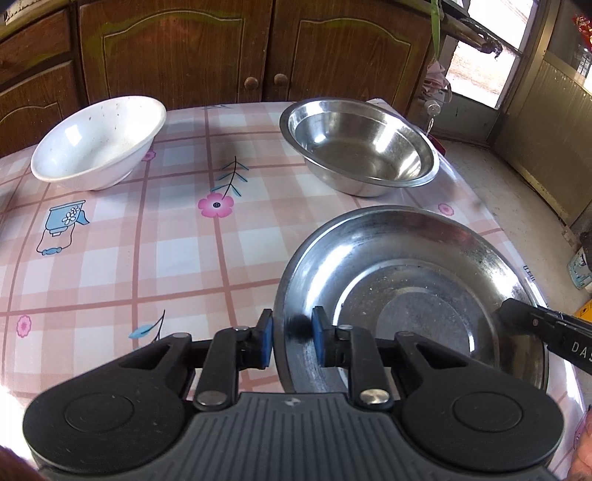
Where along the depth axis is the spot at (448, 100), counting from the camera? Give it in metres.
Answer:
Close to 0.730 m.
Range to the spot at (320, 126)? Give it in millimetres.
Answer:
Roughly 288 mm.
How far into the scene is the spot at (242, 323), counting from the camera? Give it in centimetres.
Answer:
The camera is 17.2 cm from the spot at (242, 323).
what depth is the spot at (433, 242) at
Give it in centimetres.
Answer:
Somewhere near 20.5 cm.
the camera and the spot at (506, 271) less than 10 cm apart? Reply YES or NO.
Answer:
NO.
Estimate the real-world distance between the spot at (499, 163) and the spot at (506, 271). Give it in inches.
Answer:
Somewhere around 79.0 in.
